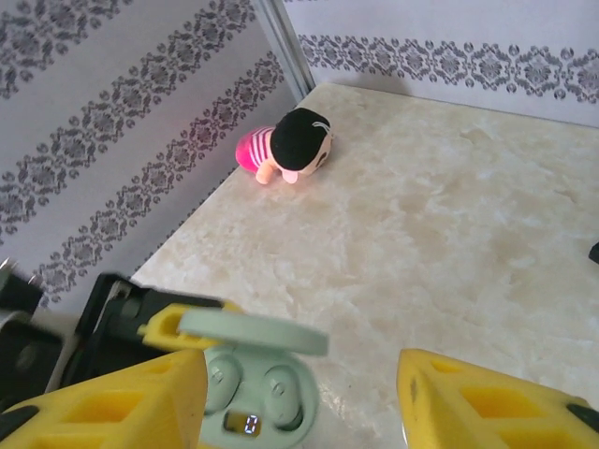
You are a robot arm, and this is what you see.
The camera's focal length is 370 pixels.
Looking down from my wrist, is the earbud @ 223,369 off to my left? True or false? True
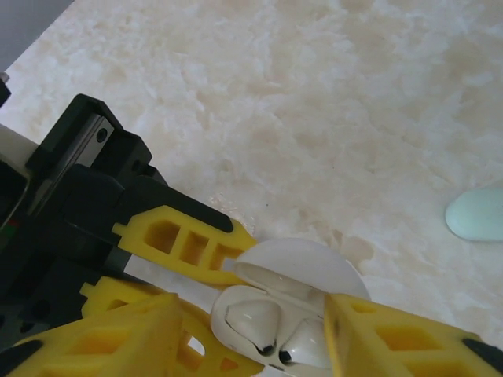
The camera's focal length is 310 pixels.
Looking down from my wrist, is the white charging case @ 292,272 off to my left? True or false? False
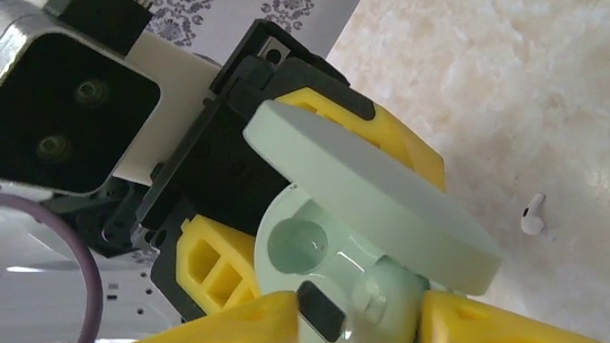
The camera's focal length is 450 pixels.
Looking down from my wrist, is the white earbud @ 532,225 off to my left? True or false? False
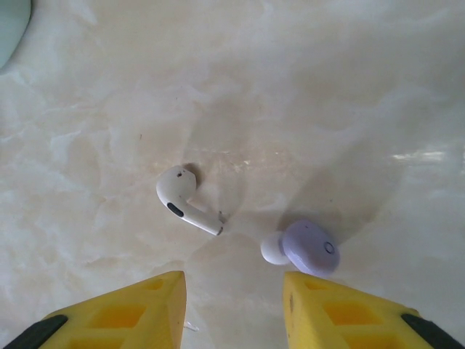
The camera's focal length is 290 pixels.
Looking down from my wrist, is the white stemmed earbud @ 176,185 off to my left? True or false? True
